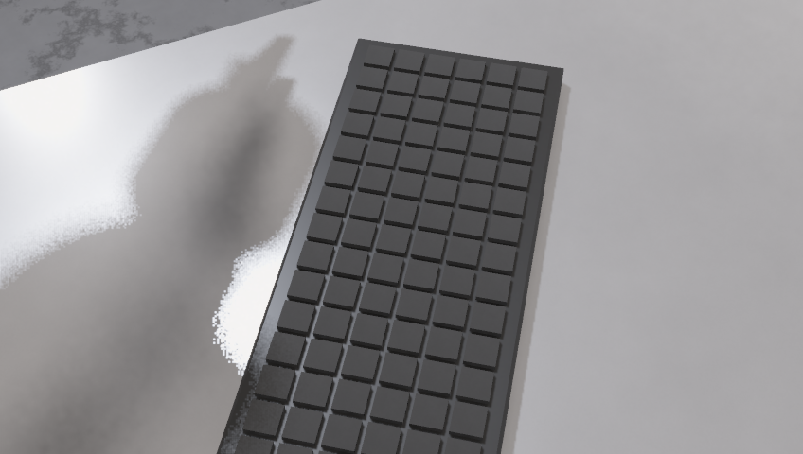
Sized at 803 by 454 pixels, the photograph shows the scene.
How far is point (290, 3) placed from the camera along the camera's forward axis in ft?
6.02

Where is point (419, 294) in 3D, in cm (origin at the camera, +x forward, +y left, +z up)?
(51.6, -0.9, -3.5)

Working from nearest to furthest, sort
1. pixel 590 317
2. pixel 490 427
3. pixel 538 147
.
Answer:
pixel 490 427, pixel 590 317, pixel 538 147

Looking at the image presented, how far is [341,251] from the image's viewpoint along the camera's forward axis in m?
0.53

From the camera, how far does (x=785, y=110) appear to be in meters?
0.61

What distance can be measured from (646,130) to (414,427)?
0.801 feet

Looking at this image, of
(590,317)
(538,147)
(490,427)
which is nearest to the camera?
(490,427)

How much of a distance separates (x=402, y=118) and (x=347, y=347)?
157 mm

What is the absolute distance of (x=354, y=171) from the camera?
56.4 cm

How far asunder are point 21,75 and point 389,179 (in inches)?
53.33

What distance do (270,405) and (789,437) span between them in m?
0.25

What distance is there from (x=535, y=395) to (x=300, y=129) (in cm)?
21.8

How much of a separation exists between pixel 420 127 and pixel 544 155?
73mm

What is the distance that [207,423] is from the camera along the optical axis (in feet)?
1.62

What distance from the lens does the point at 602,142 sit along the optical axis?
1.965ft

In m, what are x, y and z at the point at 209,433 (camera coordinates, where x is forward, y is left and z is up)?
(0.489, 0.093, -0.101)

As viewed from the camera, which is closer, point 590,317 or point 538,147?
point 590,317

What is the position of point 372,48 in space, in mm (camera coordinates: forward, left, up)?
(622, 18, 110)

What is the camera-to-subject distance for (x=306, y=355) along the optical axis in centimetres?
49.5

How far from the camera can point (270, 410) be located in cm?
47.8

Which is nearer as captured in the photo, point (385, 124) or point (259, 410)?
point (259, 410)

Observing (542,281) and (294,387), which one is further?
(542,281)

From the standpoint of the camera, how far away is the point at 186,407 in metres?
0.50
